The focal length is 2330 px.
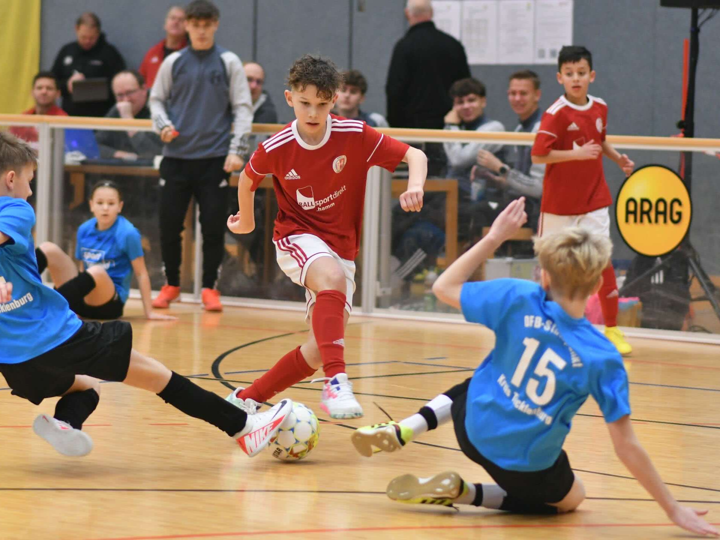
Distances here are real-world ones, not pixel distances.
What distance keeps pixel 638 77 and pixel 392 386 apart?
37.9 ft

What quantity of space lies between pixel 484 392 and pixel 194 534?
3.12 ft

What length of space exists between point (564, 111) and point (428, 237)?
2.58 metres

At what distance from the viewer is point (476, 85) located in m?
17.2

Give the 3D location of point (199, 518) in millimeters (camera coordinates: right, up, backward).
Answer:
(-438, -679, -6348)

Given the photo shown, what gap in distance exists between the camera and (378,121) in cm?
1774

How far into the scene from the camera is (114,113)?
19.7 meters

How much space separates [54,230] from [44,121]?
0.84 meters

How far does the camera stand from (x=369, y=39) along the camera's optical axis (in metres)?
24.1

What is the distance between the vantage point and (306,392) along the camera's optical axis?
34.5 ft

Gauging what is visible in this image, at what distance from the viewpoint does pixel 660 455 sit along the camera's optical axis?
8312 mm

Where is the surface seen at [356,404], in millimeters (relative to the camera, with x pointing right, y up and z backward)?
(-12, -466, -8040)

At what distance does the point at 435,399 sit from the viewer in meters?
7.07

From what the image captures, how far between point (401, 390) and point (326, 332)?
7.55ft

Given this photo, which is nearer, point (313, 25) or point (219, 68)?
point (219, 68)

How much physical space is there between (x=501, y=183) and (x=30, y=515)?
9.37 m

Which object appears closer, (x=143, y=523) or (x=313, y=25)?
(x=143, y=523)

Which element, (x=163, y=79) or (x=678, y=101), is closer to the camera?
(x=163, y=79)

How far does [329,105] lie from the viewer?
344 inches

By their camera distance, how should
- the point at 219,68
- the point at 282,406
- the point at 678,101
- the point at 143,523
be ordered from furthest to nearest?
the point at 678,101
the point at 219,68
the point at 282,406
the point at 143,523

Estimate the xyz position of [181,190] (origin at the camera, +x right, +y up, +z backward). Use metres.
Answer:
(-1.26, 0.56, -16.34)

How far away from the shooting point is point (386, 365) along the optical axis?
39.9 ft

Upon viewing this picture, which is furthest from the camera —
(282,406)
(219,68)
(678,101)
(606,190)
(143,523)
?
(678,101)
